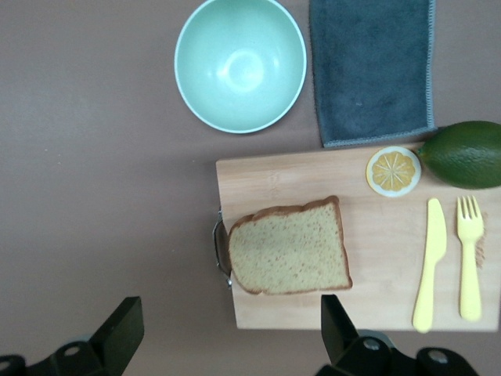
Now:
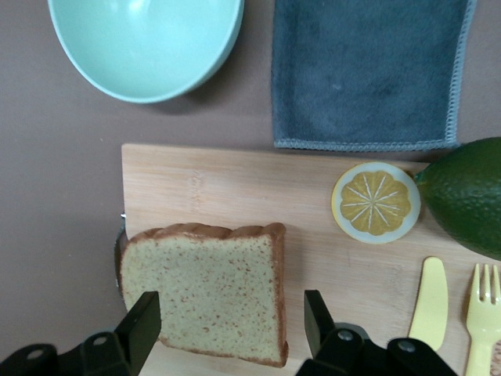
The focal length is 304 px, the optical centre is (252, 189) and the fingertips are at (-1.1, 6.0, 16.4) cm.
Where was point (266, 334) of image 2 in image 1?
[337, 269]
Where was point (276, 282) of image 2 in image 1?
[340, 232]
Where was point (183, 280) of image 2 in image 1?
[276, 245]
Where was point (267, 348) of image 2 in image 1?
[339, 278]
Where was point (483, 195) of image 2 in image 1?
[456, 155]
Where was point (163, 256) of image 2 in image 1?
[260, 231]
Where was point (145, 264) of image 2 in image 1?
[247, 240]
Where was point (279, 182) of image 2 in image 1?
[331, 168]
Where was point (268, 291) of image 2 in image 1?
[336, 239]
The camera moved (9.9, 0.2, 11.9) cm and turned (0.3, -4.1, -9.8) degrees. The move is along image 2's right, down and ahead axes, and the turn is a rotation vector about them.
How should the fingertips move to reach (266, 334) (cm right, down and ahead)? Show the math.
Same point in image 1: (337, 269)
Lens distortion: small
Corrected for the turn = (337, 269) rotated by (-0.3, 4.1, 9.8) degrees = (346, 288)
Disparity in x = 346 - 266 = 80 px
Pixels from centre = 346 - 252 = 94 px
Depth = (focal length * move right - pixels from centre * move ahead) / disparity = (304 * 9.9 - 94 * 11.9) / 80 = (3009.6 - 1118.6) / 80 = 1891 / 80 = 23.6 cm
Right of the camera = (x - centre x) * depth / focal length = (266 - 252) * 23.6 / 304 = 1.1 cm
Down from the camera = (y - centre y) * depth / focal length = (334 - 189) * 23.6 / 304 = 11.3 cm
Offset = (right, down, depth) - fingertips = (1.1, 11.3, 23.6) - (-1.1, 6.0, 16.4) = (2.2, 5.3, 7.2) cm
Between the fingers? no
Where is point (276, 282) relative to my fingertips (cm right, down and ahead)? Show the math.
Same point in image 1: (340, 232)
Lens distortion: small
Corrected for the turn = (340, 232) rotated by (-0.3, 4.1, 9.8) degrees = (355, 251)
Disparity in x = 355 - 276 = 79 px
Pixels from centre = 355 - 252 = 103 px
Depth = (focal length * move right - pixels from centre * move ahead) / disparity = (304 * 9.9 - 103 * 11.9) / 79 = (3009.6 - 1225.7) / 79 = 1783.9 / 79 = 22.6 cm
Right of the camera = (x - centre x) * depth / focal length = (276 - 252) * 22.6 / 304 = 1.8 cm
Down from the camera = (y - centre y) * depth / focal length = (282 - 189) * 22.6 / 304 = 6.9 cm
Offset = (right, down, depth) - fingertips = (1.8, 6.9, 22.6) - (-1.1, 6.0, 16.4) = (2.9, 0.9, 6.2) cm
Between the fingers? no
